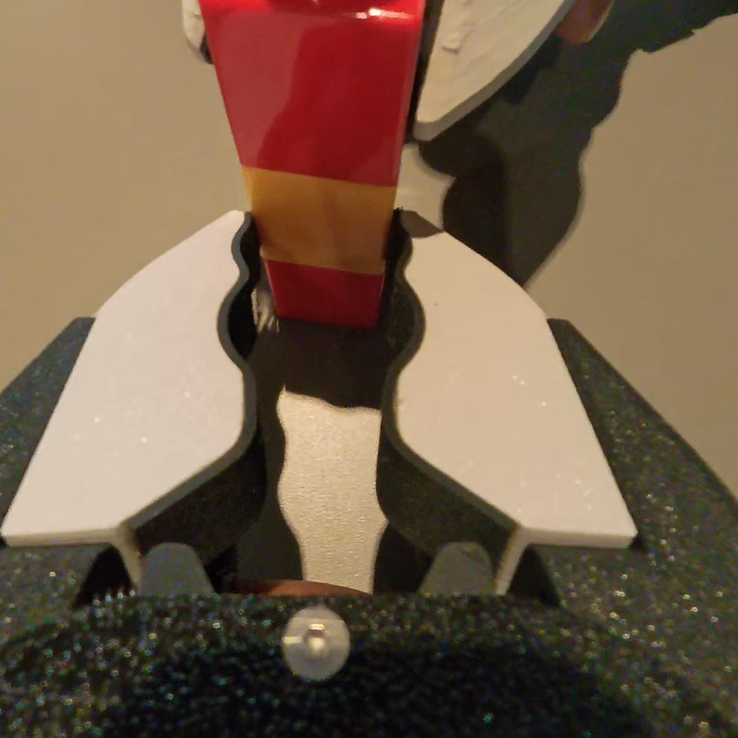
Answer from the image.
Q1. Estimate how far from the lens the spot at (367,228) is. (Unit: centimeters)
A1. ~12 centimeters

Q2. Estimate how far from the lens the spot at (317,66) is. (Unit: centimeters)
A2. ~7 centimeters

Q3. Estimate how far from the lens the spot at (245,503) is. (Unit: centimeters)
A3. ~8 centimeters

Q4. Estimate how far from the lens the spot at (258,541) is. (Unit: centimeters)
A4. ~16 centimeters

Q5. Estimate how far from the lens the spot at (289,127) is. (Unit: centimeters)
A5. ~9 centimeters

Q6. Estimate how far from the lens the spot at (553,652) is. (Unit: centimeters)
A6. ~6 centimeters

